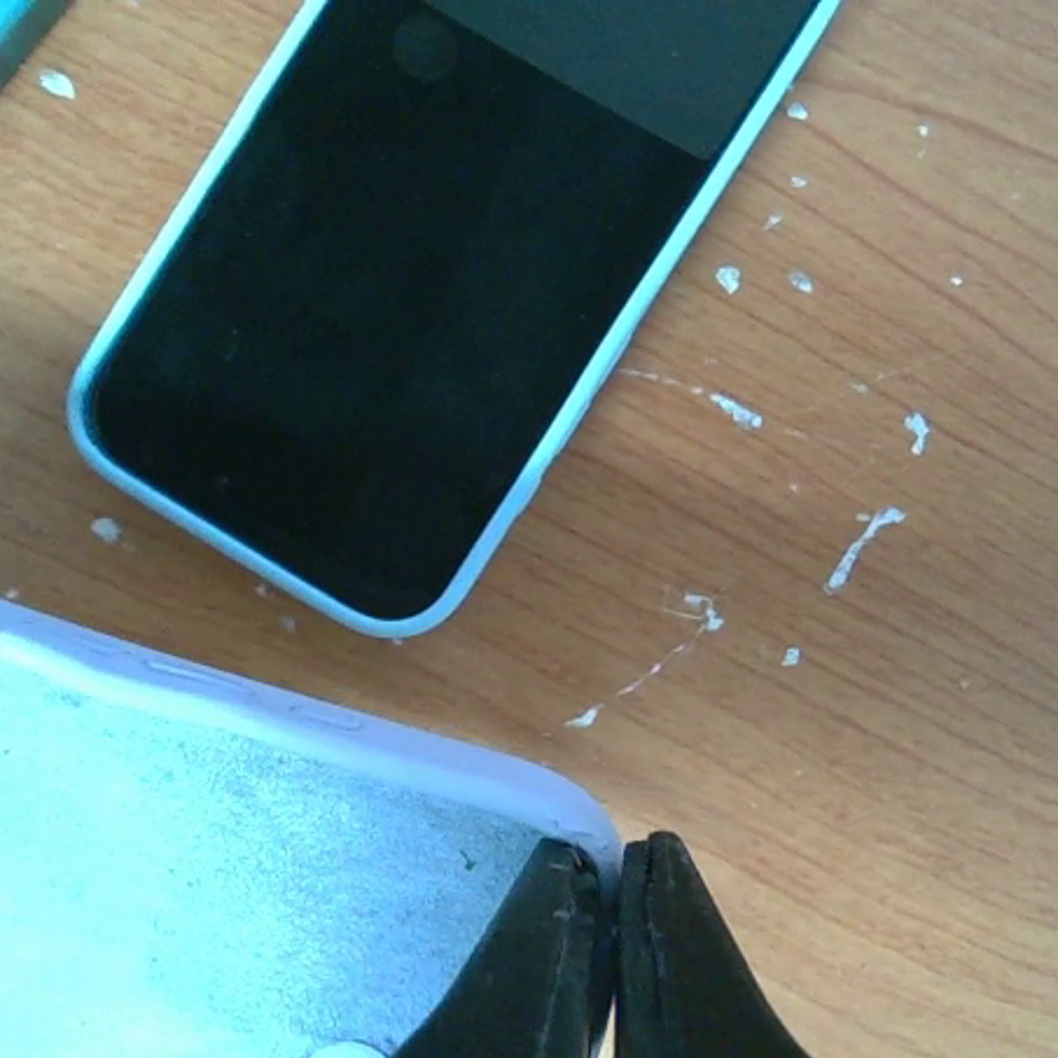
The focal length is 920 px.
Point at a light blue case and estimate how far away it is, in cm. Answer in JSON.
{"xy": [388, 629], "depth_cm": 15.6}
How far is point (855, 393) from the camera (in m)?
0.17
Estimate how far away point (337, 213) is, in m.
0.15
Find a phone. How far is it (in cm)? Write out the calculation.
Pixel: (393, 290)
Opposite edges: (244, 98), (628, 338)
Size in the image = √((628 - 244)² + (338 - 98)²) = 453 px
Physical size ≈ 7.6 cm
Depth = focal length · physical size / size in the image = 920 · 7.6 / 453 = 15.4 cm
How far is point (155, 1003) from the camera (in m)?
0.12
